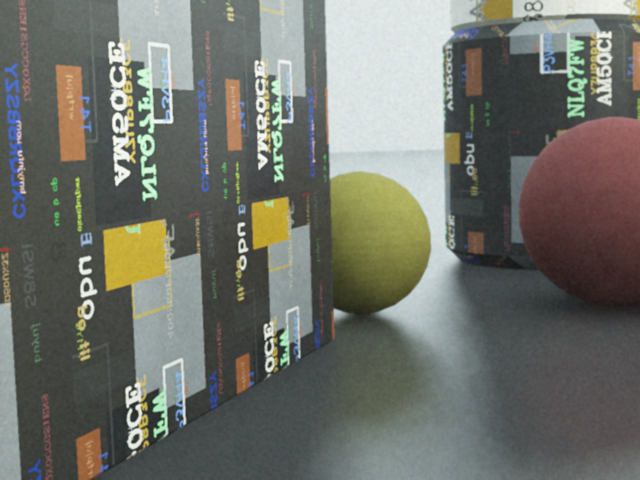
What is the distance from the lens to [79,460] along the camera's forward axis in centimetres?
16.3

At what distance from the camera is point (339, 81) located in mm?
2593

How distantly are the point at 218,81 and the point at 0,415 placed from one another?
0.088 meters

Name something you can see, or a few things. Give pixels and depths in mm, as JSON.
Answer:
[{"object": "jar", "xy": [524, 105], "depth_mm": 383}]

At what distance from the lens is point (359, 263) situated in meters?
0.289

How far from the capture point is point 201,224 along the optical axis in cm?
20.0

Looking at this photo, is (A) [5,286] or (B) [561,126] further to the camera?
(B) [561,126]

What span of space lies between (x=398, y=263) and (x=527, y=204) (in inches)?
1.77

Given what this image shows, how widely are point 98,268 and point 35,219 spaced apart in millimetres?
18

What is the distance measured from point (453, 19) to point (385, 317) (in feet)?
0.525

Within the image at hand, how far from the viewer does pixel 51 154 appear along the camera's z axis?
0.508 feet

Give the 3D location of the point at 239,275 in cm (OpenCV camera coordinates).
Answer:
(-1.7, 0.7, 21.7)

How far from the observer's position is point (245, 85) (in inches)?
8.61

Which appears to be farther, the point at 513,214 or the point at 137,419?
the point at 513,214

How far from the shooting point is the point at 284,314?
240mm

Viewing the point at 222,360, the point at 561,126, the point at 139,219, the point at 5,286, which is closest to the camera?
the point at 5,286

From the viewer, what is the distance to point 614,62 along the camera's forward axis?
1.246 feet

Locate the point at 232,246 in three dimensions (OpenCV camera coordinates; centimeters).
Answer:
(-1.8, 0.1, 21.4)
